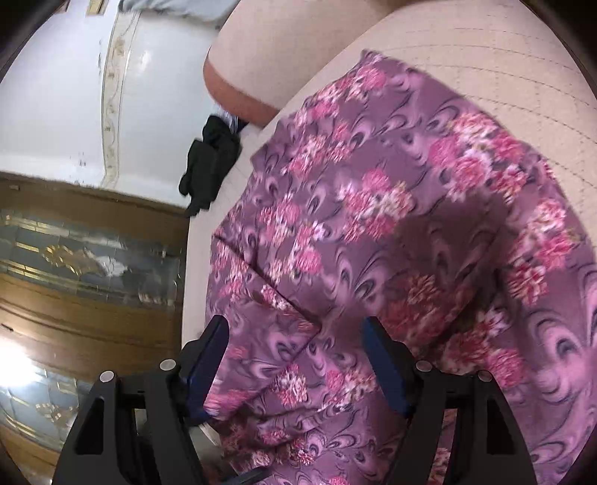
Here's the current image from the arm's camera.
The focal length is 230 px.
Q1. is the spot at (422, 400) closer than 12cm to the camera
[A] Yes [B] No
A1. [A] Yes

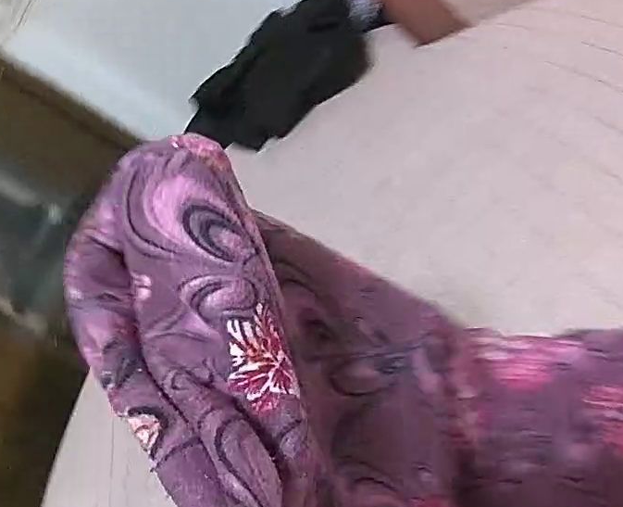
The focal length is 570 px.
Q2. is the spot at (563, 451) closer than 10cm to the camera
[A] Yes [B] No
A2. [B] No

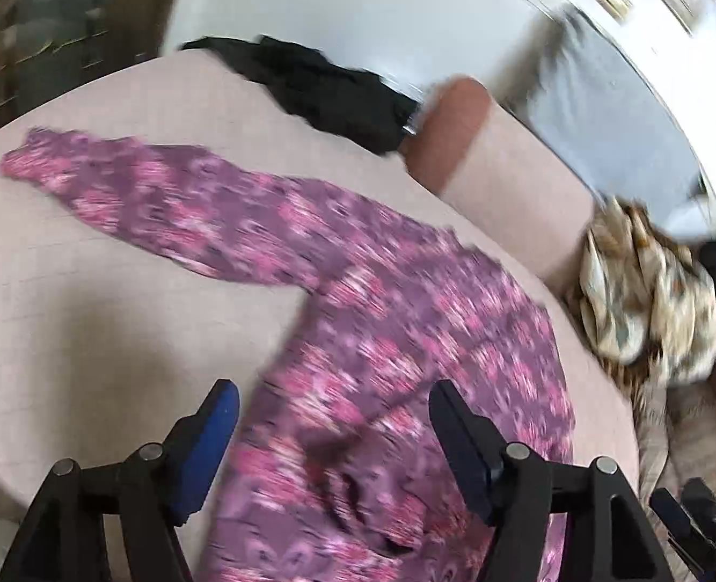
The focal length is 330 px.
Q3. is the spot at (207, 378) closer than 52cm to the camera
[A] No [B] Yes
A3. [B] Yes

